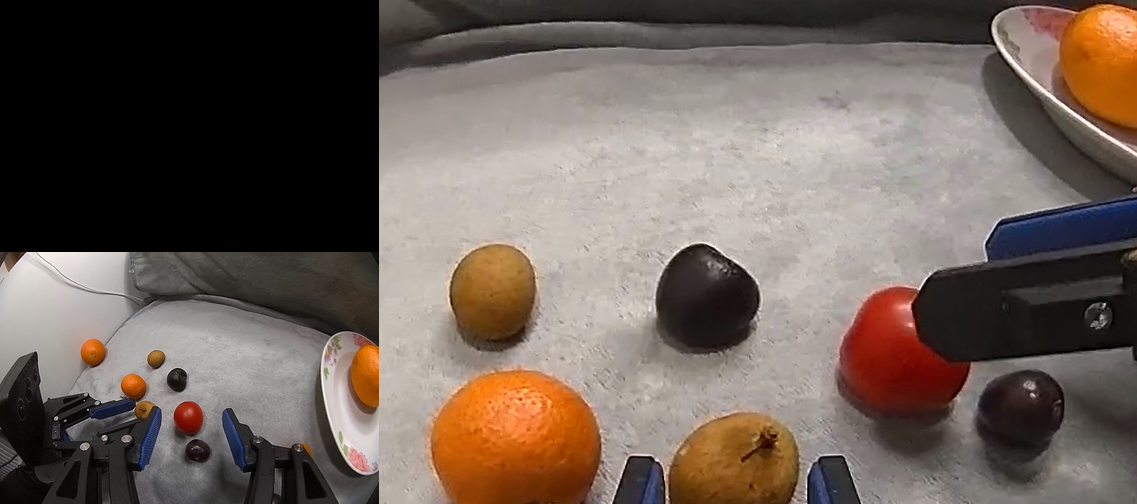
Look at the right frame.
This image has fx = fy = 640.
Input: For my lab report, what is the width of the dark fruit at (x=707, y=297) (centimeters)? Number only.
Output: 2.8
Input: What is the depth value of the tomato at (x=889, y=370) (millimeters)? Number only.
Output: 149
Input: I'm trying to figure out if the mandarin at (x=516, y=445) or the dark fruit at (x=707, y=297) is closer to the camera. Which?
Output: mandarin
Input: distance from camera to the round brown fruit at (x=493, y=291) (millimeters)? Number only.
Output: 160
